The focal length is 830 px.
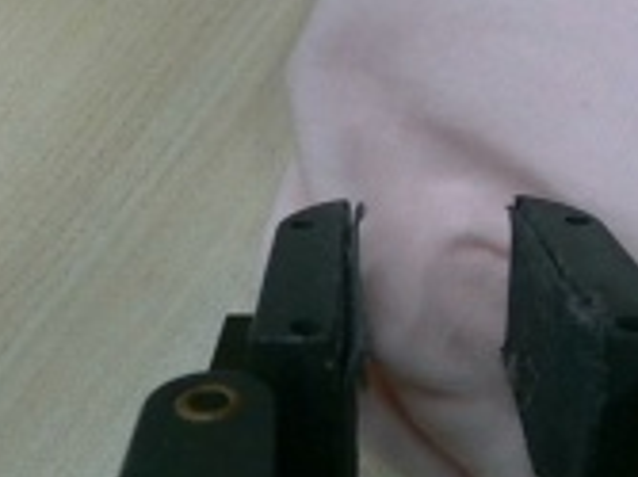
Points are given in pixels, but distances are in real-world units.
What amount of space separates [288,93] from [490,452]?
0.07 metres

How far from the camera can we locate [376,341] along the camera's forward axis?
0.10 meters

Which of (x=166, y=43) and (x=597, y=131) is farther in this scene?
(x=166, y=43)

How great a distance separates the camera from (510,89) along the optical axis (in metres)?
0.11

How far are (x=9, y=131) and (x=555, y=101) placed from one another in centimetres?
9.4

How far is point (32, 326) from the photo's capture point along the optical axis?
136mm

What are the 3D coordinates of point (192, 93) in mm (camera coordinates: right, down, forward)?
(-21, -25, 141)

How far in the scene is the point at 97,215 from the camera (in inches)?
5.46

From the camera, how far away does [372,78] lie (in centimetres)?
11.4

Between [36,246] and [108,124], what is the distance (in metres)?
0.02

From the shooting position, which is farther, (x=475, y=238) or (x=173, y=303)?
(x=173, y=303)

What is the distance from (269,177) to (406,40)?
0.03 meters

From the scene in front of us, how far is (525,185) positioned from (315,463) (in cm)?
4.7

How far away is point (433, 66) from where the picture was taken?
0.11 meters

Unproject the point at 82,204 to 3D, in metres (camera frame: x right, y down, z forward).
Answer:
(-0.039, -0.006, 0.140)

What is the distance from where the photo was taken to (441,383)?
97mm

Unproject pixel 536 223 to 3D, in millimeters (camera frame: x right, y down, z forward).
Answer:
(24, -2, 91)

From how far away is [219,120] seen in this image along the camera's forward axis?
139mm

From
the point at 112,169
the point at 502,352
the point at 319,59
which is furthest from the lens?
the point at 112,169

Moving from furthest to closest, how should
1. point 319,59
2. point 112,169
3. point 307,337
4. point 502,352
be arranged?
1. point 112,169
2. point 319,59
3. point 502,352
4. point 307,337

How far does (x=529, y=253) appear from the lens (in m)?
0.09

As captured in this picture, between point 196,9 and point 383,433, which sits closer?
point 383,433

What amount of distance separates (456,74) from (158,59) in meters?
0.06
